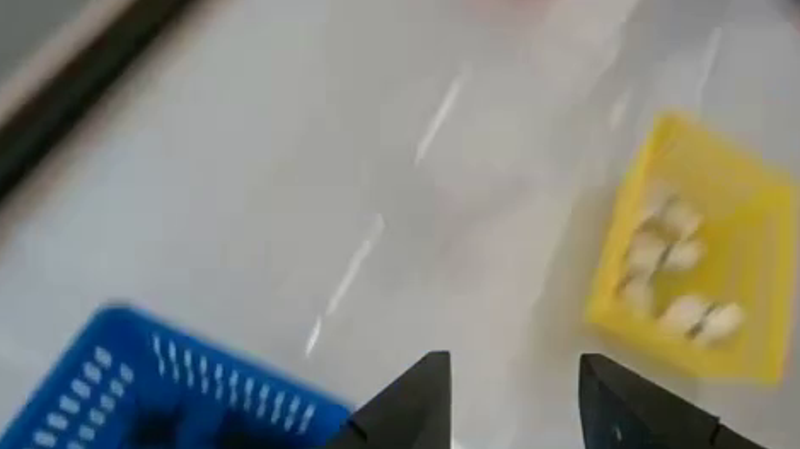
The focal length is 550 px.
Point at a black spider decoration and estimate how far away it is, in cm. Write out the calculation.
Pixel: (152, 429)
Endpoints: (129, 433), (176, 435)
Span in pixels = sqrt((176 - 129)^2 + (435 - 433)^2) = 47 px
True span ≈ 2.0 cm
Distance from the camera = focal length * true span / span in pixels = 550 * 2.0 / 47 = 23.4 cm
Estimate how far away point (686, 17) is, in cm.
49.8
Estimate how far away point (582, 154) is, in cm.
39.8
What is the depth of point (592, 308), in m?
0.322
